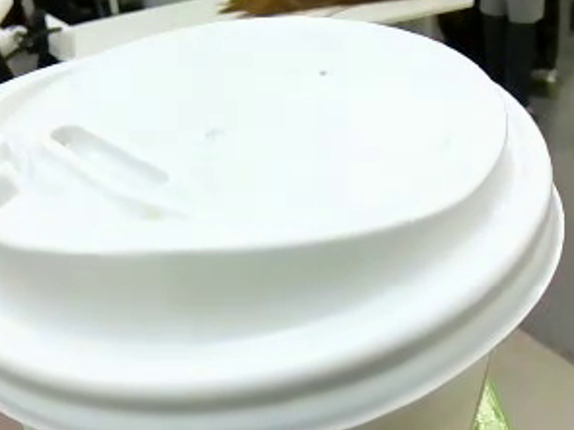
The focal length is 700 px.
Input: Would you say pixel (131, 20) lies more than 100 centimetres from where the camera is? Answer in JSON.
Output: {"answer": true}
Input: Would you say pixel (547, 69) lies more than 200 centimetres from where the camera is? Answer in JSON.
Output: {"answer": true}
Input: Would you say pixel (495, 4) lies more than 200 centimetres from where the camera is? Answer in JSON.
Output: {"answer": true}
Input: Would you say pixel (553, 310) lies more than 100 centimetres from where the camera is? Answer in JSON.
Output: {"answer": true}
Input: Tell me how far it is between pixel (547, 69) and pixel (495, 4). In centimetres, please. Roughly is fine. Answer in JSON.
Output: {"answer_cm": 83}
